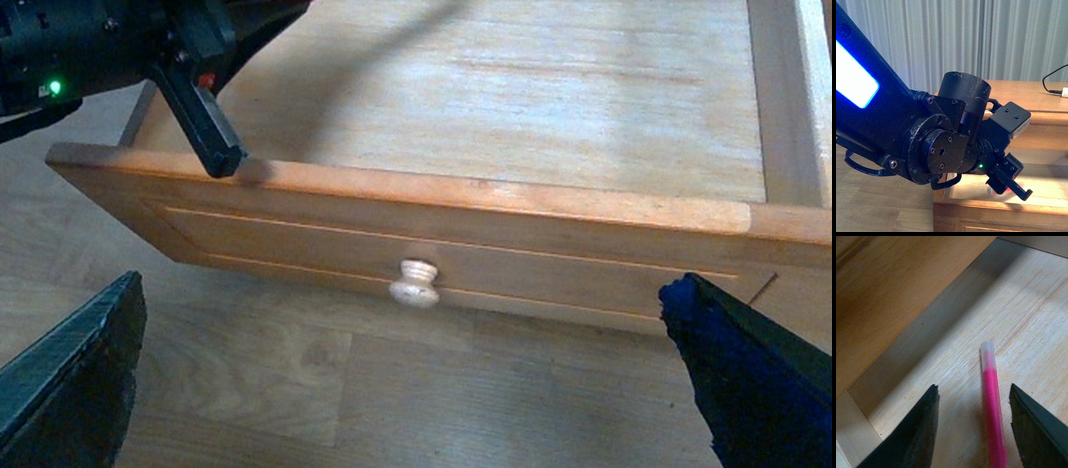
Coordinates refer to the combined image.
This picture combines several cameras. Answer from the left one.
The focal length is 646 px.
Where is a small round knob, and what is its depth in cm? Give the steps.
Pixel: (416, 279)
Opposite edges: (413, 259), (413, 306)
Apparent size = 306 - 259 = 47 px
True size ≈ 2.2 cm
Depth = focal length * true size / apparent size = 646 * 2.2 / 47 = 30.2 cm
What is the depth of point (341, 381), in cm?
63.2
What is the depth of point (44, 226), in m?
0.828
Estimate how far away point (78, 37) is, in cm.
24.0
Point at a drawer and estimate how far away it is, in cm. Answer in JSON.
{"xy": [553, 241], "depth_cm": 26.4}
